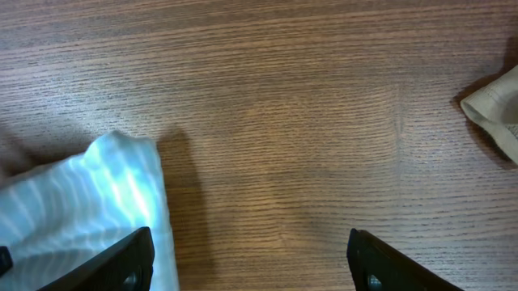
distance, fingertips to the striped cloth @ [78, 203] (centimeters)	13
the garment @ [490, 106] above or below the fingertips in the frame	above
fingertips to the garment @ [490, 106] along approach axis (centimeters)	7
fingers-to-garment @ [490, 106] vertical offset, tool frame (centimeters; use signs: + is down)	-3
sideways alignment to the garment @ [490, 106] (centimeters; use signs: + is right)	13
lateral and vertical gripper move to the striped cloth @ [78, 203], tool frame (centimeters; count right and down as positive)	(-11, 3)
